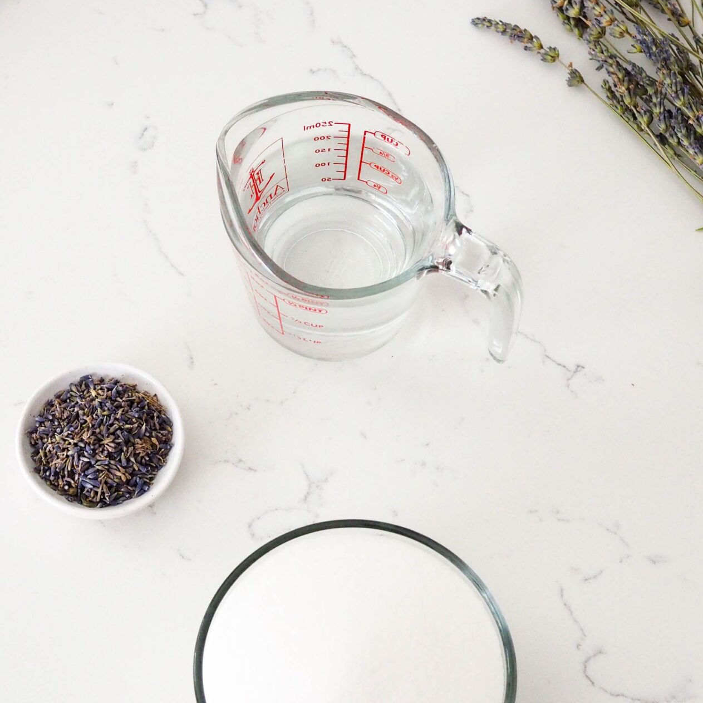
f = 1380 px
Question: Does the small white ceramic bowl located at column 128, row 379 surpass 3 inches in width? (yes/no)
Answer: No

Question: Does the glass measuring cup located at column 345, row 224 surpass 2 inches in width? (yes/no)
Answer: Yes

Question: What is the Euclidean distance between the white granulated sugar located at column 354, row 673 and the small white ceramic bowl located at column 128, row 379?
Answer: 6.2 inches

Question: depth from camera for the small white ceramic bowl located at column 128, row 379
Answer: 21.5 inches

Question: How long do you think the glass measuring cup located at column 345, row 224 is?
Answer: 5.6 inches

Question: Compare the depth of the white granulated sugar located at column 354, row 673 and the glass measuring cup located at column 345, row 224. Which is farther?
Answer: The glass measuring cup

